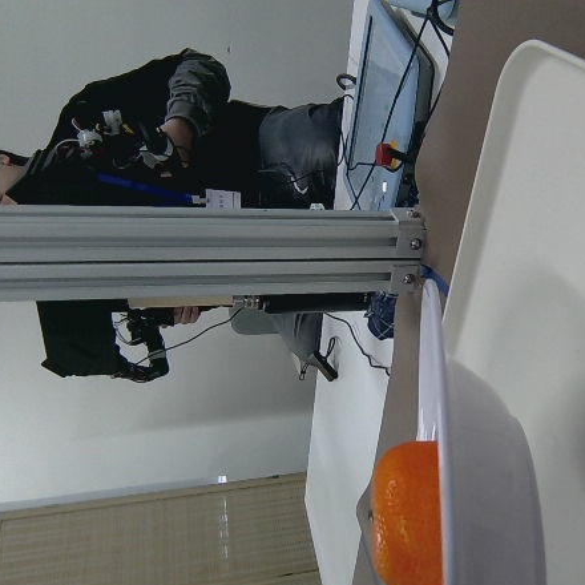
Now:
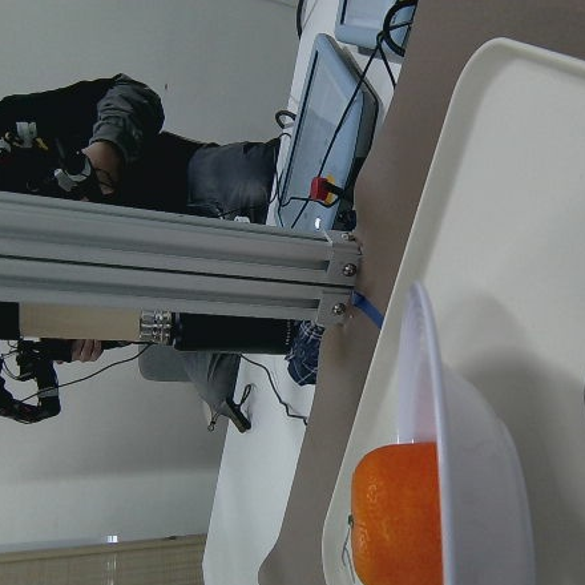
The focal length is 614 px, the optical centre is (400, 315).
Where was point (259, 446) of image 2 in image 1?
[347, 393]
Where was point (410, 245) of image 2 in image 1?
[467, 225]
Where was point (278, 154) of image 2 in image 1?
[342, 116]
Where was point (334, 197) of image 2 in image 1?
[398, 162]
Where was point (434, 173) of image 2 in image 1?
[484, 161]
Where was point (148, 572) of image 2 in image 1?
[257, 508]
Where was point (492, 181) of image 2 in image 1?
[535, 169]
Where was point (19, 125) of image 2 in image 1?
[105, 114]
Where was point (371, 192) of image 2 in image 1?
[430, 171]
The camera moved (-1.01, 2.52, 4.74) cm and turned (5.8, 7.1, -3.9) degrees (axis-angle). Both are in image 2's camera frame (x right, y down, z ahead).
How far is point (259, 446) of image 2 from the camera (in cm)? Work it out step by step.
In image 1: (347, 393)
Lens distortion: small
With the camera's turn undone = (347, 393) rotated by (-5.8, -7.1, 3.9) degrees = (260, 453)
Shift in y = 453 − 446 = 7 px, too small to triangulate
Estimated depth ≈ 111.5 cm
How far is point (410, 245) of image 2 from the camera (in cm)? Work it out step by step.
In image 1: (467, 225)
Lens distortion: small
With the camera's turn undone = (467, 225) rotated by (-5.8, -7.1, 3.9) degrees = (394, 290)
Shift in y = 290 − 245 = 45 px
Pixels from centre = 290 − 315 = -25 px
Depth = (focal length × move down − pixels from centre × move ahead) / shift = (614 × 2.52 − (-25) × 4.74) / 45 = (1547.28 − (-118.5)) / 45 = 1665.78 / 45 = 37.0 cm
